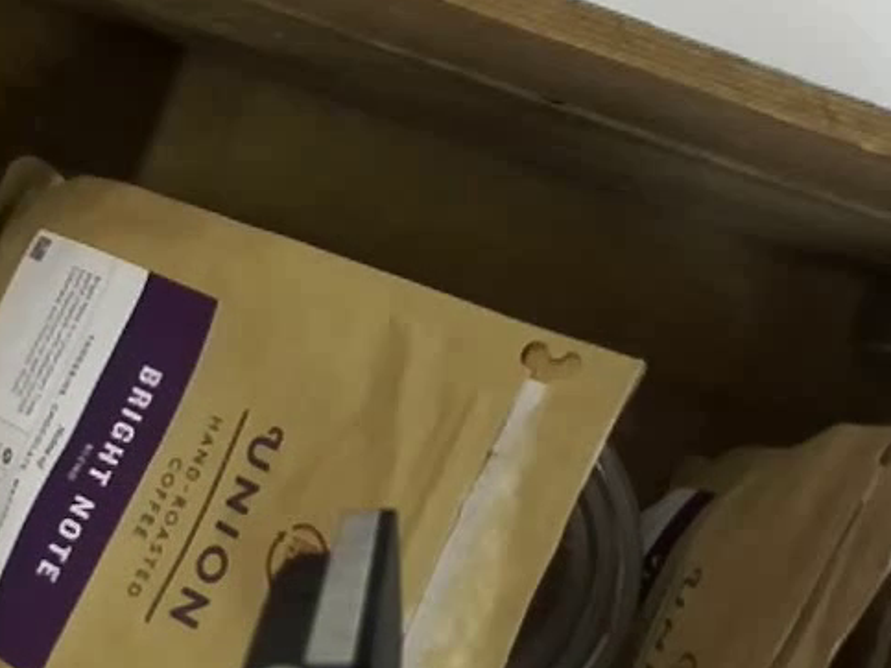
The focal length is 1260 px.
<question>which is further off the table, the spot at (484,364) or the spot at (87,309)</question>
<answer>the spot at (484,364)</answer>
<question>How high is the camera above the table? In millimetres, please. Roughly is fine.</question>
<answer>390 millimetres</answer>
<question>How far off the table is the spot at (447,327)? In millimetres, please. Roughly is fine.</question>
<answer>136 millimetres</answer>
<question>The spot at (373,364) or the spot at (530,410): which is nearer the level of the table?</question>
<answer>the spot at (373,364)</answer>
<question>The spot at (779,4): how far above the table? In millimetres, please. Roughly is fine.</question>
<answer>0 millimetres</answer>
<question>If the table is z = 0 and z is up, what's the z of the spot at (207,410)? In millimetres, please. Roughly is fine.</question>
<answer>104 millimetres</answer>
